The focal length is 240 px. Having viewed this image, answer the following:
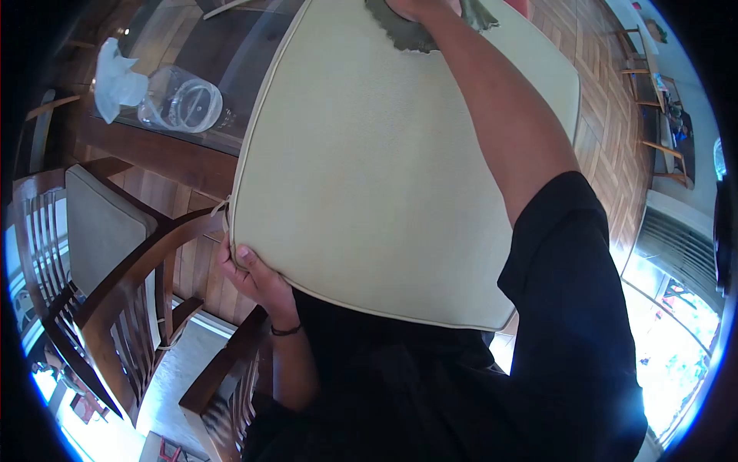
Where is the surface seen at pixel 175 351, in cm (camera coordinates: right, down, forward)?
(-129.1, 77.1, 103.5)

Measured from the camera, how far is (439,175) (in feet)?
0.861

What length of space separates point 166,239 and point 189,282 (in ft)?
2.148

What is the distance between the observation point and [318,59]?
0.673 ft

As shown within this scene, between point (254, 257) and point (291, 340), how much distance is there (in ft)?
0.450

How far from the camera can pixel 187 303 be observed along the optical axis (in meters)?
0.814

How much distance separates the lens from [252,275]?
0.912ft

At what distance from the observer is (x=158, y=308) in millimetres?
468

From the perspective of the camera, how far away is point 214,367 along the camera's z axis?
0.803 feet

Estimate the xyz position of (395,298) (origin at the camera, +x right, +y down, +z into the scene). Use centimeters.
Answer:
(3.4, 8.4, 31.1)

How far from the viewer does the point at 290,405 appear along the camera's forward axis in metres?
0.304

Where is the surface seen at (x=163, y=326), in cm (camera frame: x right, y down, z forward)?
(-65.4, 28.7, 49.7)

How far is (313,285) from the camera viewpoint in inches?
11.91

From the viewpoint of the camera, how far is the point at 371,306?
31.4cm
